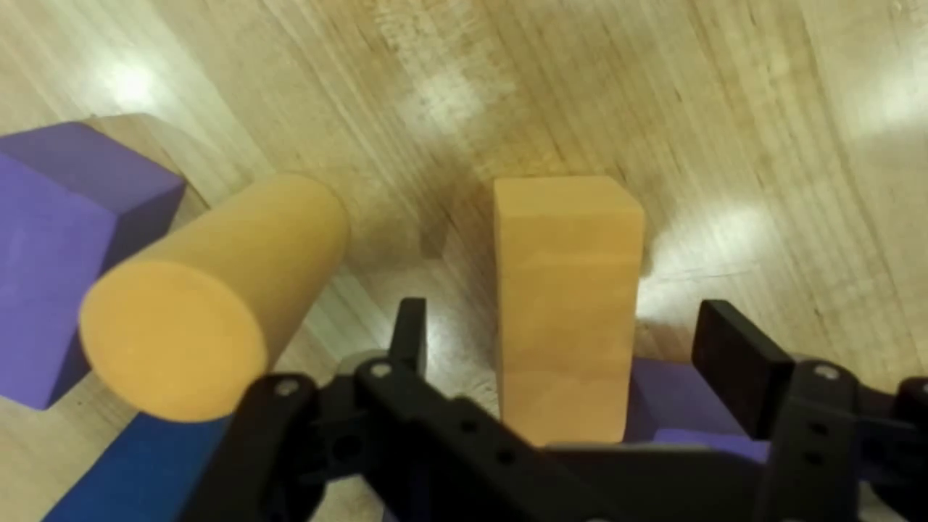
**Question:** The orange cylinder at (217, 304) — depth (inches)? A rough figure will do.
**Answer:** Approximately 4 inches

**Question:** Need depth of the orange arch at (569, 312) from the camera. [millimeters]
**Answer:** Approximately 146 millimeters

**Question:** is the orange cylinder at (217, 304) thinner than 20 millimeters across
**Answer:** No

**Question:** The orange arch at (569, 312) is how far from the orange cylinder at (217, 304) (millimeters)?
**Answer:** Approximately 88 millimeters

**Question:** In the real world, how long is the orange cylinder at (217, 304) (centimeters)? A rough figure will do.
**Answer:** Approximately 8 centimeters

